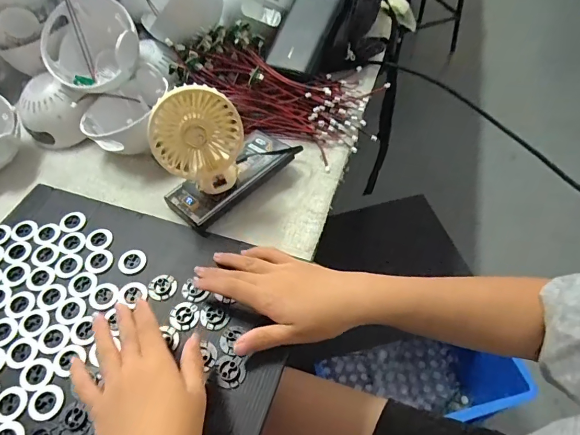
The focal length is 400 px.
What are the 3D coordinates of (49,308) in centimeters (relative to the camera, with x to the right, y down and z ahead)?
(-23.3, 8.8, 37.4)

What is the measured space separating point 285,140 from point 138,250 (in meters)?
0.236

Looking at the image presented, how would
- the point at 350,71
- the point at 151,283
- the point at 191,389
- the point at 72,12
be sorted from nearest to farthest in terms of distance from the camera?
1. the point at 191,389
2. the point at 151,283
3. the point at 72,12
4. the point at 350,71

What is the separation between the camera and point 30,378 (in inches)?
13.05

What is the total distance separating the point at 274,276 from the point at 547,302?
0.239 m

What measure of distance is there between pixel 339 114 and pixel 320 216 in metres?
0.163

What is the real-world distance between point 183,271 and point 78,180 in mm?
205

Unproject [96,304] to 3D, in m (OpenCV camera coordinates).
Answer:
(-0.187, 0.084, 0.375)

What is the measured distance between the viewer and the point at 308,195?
0.478 m

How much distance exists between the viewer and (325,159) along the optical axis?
0.506m

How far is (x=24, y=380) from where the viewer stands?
0.330 m

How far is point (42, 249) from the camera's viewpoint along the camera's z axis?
1.361 ft

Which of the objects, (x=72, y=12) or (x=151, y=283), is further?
(x=72, y=12)

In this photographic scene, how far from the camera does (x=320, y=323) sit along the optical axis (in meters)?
0.337

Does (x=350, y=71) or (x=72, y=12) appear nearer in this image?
(x=72, y=12)

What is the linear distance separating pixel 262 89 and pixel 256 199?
0.529ft

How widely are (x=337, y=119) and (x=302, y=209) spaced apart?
5.87 inches

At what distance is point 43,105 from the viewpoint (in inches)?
19.38

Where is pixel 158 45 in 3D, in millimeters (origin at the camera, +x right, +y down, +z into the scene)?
(-178, -229, 545)

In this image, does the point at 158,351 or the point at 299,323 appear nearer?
the point at 158,351

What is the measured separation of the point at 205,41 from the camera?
538mm

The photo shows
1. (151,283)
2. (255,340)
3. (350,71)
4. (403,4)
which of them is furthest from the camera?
(403,4)

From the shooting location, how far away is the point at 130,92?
0.528 m
